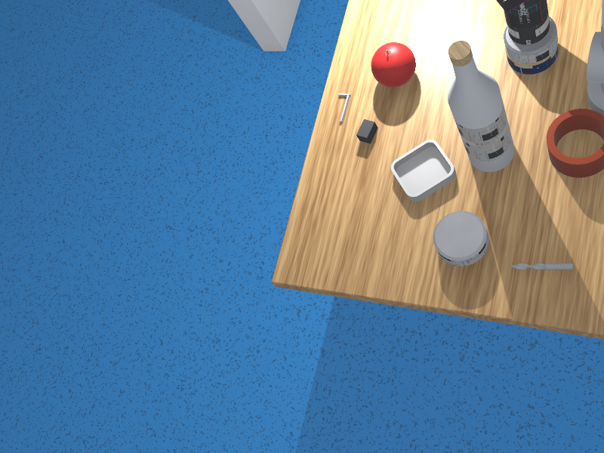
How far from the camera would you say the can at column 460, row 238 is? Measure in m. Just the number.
1.20
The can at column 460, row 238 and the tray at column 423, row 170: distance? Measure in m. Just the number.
0.16
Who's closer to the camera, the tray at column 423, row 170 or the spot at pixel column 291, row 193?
tray at column 423, row 170
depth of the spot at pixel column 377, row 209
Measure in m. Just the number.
1.31
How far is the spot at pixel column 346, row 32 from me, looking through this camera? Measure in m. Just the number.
1.48
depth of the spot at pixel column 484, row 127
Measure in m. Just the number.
1.13
